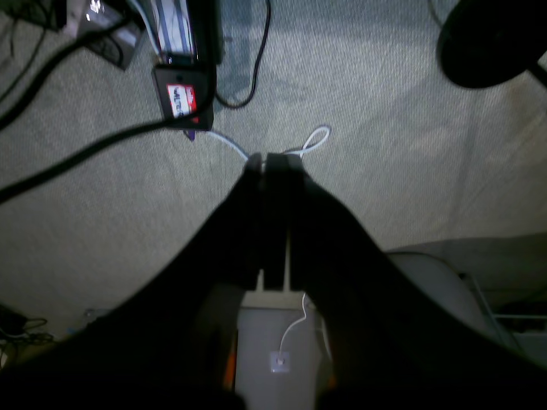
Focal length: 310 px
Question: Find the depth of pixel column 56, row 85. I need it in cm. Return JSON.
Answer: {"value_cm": 68.1}

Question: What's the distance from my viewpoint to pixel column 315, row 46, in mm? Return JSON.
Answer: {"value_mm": 601}

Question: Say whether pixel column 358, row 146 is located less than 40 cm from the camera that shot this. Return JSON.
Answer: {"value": false}

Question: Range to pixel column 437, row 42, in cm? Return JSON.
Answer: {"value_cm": 59.5}

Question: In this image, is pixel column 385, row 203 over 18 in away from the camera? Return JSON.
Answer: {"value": true}

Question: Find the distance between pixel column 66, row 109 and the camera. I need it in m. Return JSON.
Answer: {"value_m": 0.722}

